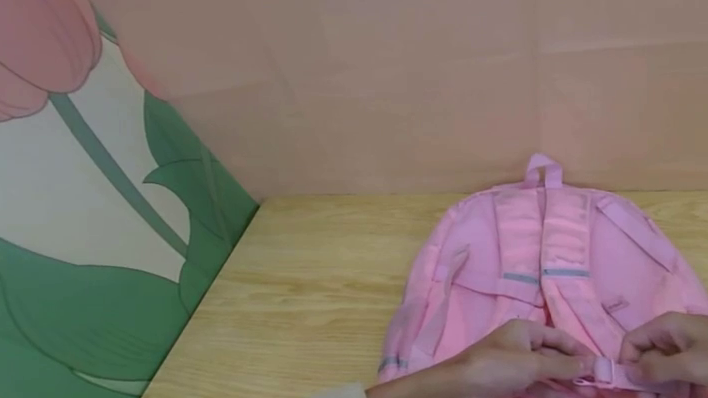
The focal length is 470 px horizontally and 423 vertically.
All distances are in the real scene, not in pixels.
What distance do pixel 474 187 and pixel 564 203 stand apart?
16.9cm

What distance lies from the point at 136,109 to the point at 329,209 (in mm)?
328

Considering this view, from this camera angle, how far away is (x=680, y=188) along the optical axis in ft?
2.08

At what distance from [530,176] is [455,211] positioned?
0.402 ft

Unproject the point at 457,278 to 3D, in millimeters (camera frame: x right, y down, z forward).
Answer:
(130, 110, 583)

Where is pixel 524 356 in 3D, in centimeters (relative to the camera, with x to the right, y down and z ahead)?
(13.9, 14.3, 37.7)

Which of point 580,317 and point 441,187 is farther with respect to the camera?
point 441,187

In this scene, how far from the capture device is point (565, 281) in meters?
0.51

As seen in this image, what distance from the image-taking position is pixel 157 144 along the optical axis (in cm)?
67.6

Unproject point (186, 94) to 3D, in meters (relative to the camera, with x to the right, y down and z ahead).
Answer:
(-0.224, -0.160, 0.685)

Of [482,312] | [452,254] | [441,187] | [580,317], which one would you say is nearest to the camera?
[580,317]

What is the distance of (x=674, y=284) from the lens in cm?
50.2

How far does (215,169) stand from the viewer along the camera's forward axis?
788 millimetres

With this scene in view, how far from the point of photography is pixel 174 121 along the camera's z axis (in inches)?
27.90

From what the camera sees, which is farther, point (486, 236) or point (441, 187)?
point (441, 187)

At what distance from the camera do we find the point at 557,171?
65.2cm

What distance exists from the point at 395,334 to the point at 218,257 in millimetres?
355

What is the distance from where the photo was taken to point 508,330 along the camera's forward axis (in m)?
0.42

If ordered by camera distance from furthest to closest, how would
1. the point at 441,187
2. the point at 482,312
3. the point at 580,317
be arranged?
the point at 441,187 → the point at 482,312 → the point at 580,317

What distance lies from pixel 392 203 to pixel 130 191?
0.37 metres

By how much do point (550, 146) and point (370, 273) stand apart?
325 mm

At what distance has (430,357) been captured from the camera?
1.603 ft
